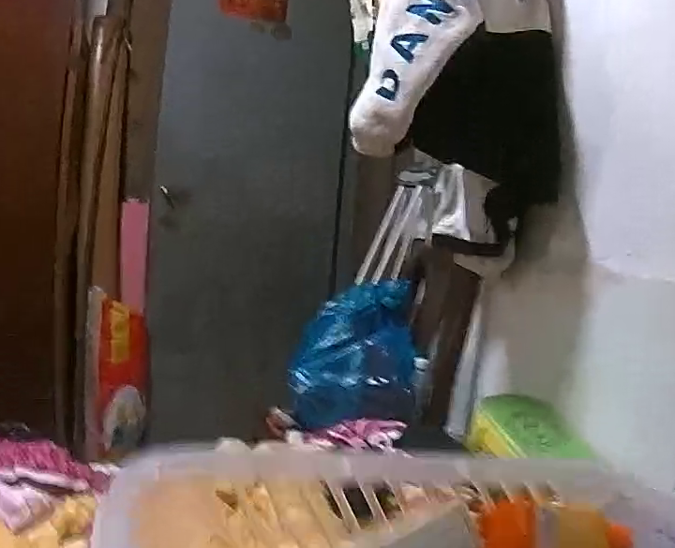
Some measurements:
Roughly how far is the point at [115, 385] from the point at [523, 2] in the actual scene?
about 1.87 m
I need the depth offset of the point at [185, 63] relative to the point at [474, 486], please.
about 2.22 m
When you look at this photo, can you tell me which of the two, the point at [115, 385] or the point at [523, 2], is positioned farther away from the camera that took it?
the point at [115, 385]
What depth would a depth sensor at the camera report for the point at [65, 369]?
about 2.31 m
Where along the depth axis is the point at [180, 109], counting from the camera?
about 2.57 m
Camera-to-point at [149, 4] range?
about 2.61 m
